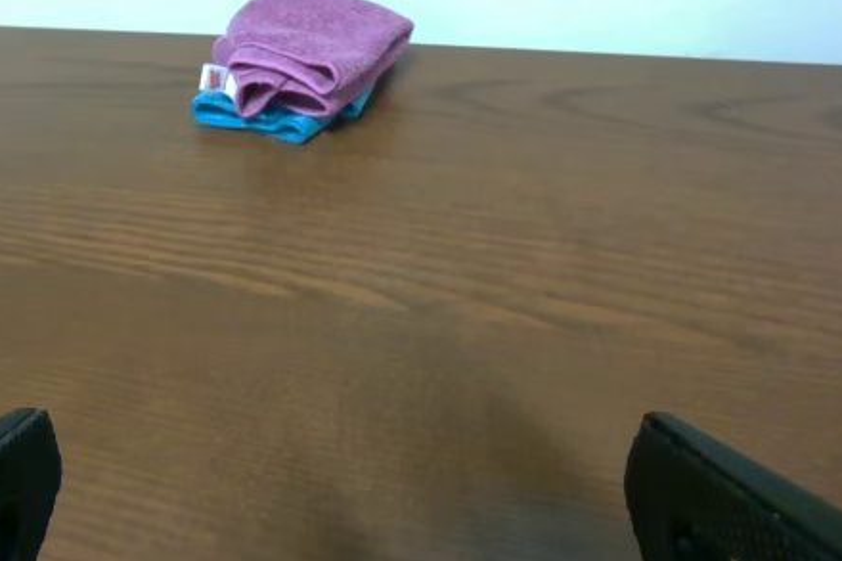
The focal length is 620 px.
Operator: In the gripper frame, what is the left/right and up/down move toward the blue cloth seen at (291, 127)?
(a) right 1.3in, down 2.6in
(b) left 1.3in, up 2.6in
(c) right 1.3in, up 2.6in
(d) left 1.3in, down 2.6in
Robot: d
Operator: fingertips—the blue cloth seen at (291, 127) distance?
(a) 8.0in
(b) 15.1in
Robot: b
